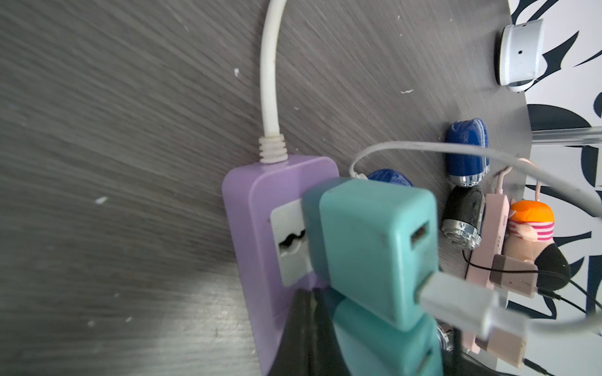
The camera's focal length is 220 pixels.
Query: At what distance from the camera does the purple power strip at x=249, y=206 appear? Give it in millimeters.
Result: 78 millimeters
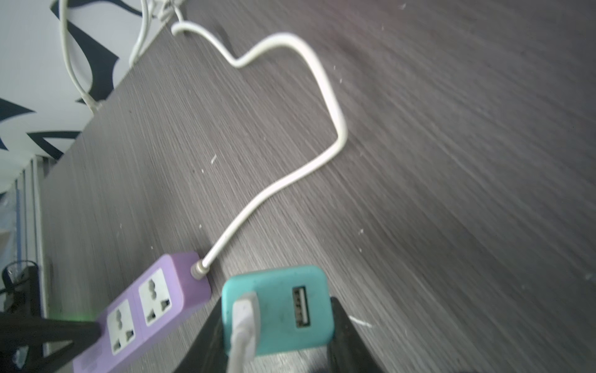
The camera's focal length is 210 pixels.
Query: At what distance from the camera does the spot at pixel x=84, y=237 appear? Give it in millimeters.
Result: 295 millimeters
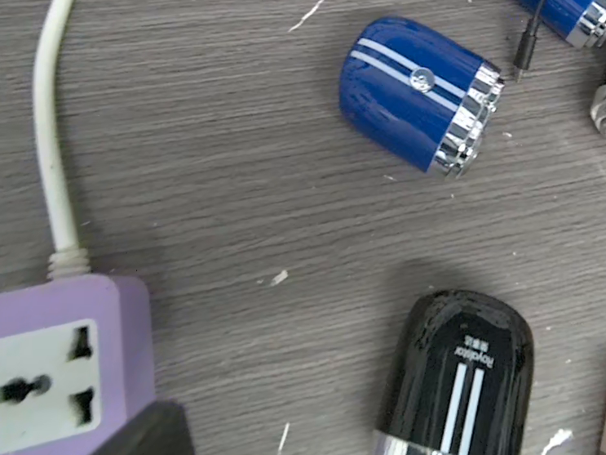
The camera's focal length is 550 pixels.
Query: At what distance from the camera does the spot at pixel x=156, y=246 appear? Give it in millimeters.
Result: 255 millimeters
